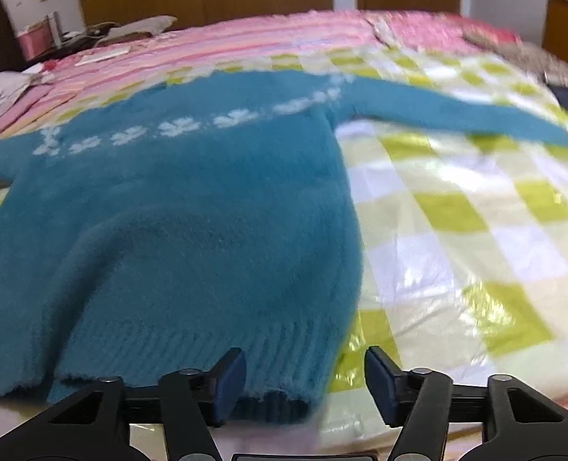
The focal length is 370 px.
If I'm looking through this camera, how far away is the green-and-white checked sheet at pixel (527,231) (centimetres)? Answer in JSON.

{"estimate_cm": 26.6}

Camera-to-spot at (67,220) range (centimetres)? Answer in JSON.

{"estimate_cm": 32.3}

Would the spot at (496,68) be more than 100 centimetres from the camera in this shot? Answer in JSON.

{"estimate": false}

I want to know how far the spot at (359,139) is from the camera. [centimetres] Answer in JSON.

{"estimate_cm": 39.0}

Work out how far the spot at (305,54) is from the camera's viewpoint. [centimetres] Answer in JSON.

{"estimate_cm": 71.2}

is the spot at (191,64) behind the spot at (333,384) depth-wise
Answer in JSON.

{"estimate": true}

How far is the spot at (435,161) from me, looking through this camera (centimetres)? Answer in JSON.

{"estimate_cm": 35.0}

